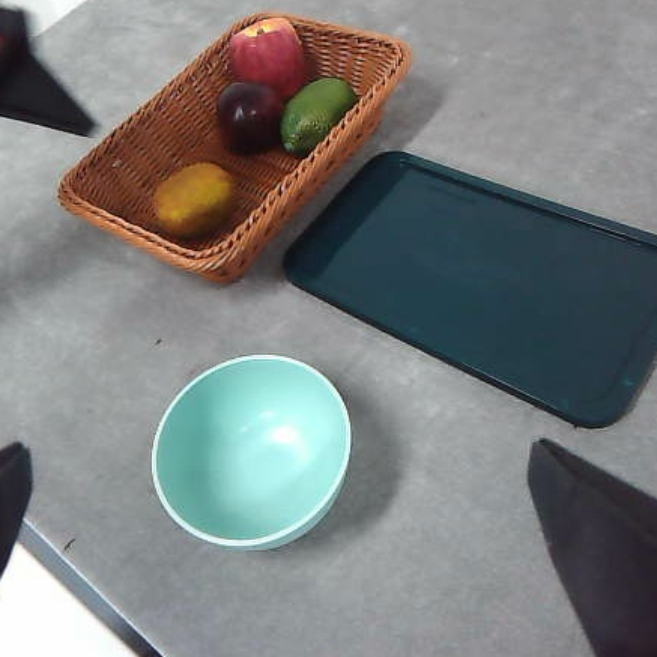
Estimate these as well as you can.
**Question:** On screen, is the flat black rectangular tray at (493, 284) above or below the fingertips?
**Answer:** The flat black rectangular tray at (493, 284) appears above the fingertips in the frame.

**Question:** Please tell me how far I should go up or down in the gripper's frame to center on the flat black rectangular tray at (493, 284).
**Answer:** Go 95 mm down.

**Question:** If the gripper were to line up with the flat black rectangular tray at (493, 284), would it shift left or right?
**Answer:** My answer: right.

